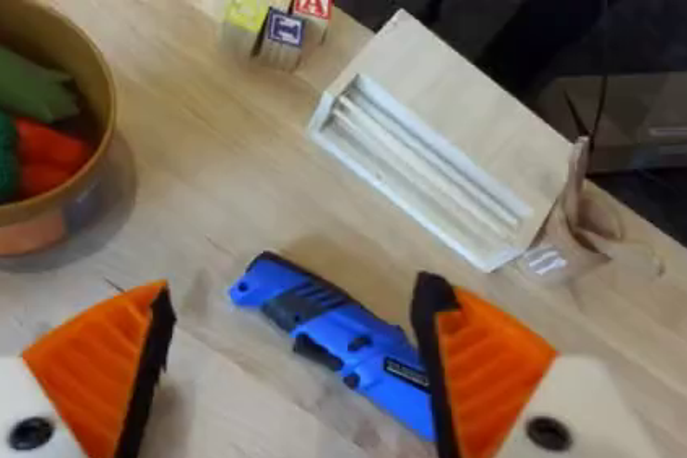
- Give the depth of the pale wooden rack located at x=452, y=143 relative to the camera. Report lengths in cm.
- Roughly 47.4 cm from the viewpoint.
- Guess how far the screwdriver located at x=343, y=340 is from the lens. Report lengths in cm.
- 40.4 cm, roughly.
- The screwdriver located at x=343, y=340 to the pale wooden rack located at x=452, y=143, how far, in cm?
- ~19.1 cm
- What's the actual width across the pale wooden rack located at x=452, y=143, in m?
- Approximately 0.137 m.
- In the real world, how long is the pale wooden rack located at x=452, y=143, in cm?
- My estimate is 20.0 cm.
